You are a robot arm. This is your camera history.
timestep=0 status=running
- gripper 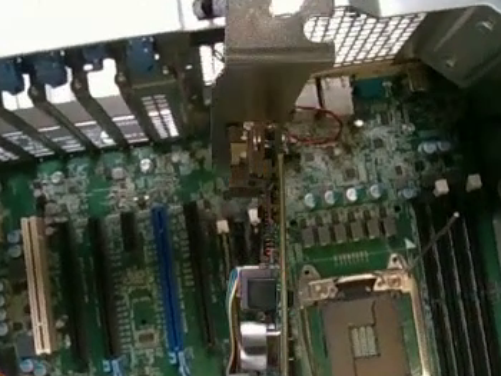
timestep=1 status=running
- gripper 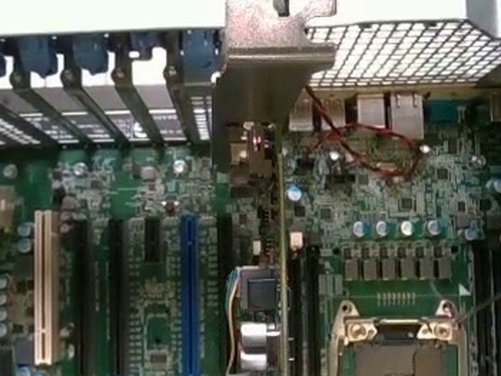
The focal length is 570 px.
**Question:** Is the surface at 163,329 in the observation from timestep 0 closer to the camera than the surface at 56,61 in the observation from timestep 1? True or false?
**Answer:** false

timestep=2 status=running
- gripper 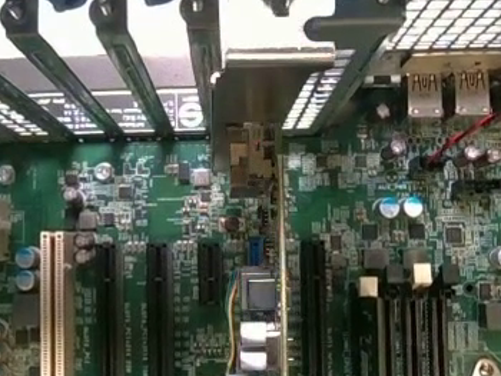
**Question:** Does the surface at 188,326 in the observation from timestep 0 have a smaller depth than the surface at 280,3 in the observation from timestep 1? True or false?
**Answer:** false

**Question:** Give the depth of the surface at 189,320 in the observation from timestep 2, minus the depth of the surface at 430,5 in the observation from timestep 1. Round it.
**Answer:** 4 centimeters

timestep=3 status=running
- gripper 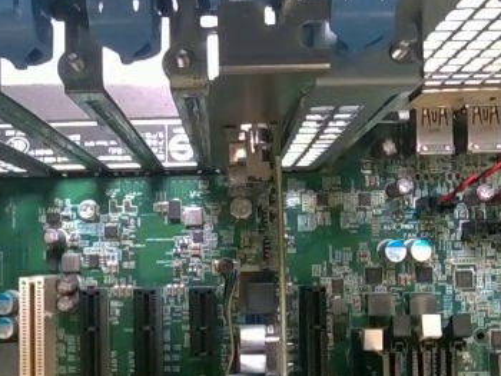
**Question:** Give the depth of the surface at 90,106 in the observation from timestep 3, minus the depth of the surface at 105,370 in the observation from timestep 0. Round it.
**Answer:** -21 centimeters

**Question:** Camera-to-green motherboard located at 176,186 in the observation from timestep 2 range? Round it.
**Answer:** 23 centimeters

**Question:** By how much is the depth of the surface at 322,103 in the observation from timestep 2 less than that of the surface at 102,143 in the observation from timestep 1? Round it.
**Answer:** 14 centimeters

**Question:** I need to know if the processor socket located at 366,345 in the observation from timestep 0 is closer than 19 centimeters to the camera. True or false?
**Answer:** false

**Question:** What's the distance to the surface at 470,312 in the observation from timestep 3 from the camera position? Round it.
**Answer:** 21 centimeters

